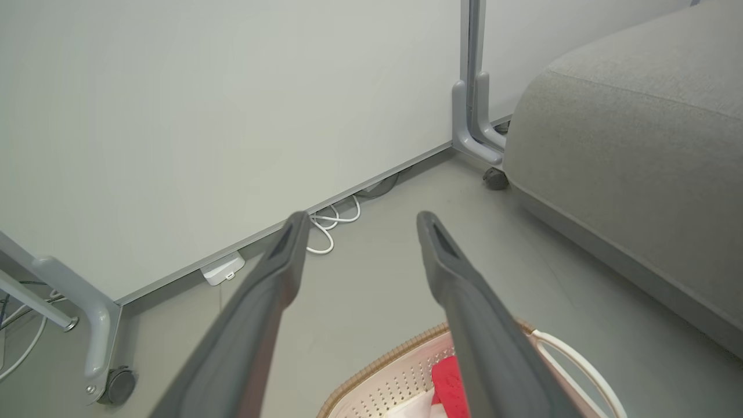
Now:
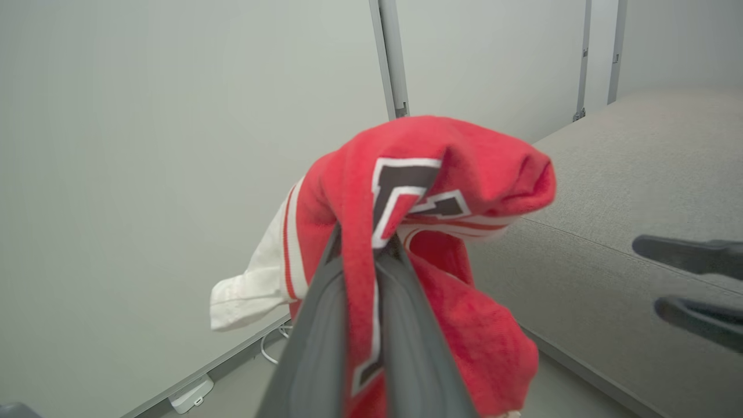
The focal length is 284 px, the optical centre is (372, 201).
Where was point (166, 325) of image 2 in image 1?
[194, 197]
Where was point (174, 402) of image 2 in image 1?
[206, 273]
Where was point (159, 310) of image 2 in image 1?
[185, 179]
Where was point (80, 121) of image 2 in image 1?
out of view
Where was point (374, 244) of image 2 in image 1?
moved
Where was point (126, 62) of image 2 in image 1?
out of view
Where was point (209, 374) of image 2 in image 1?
[240, 251]
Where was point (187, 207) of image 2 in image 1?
[207, 58]
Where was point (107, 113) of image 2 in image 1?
out of view
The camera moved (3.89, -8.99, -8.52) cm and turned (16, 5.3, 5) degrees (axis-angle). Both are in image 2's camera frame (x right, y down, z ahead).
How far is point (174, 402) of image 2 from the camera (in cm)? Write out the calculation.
Match in image 1: (206, 273)
Lens distortion: too large to triangulate
Depth ≈ 63.3 cm
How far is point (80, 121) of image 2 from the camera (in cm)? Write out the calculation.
Match in image 1: out of view, so can't triangulate
Depth ≈ 43.1 cm
